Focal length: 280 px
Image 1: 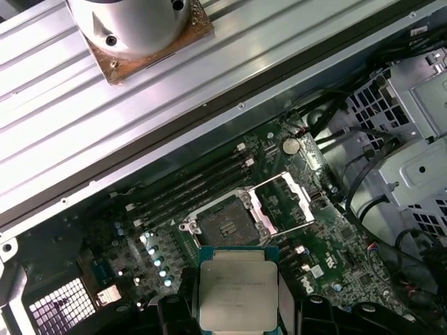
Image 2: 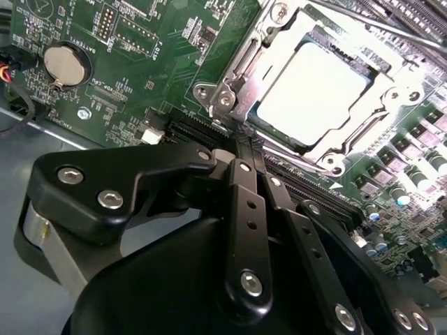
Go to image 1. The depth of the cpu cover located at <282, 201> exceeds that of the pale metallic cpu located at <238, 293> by 18.4 cm.
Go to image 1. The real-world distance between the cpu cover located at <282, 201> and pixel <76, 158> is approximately 27.3 cm.
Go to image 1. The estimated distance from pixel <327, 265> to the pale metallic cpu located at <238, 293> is 21.8 cm.
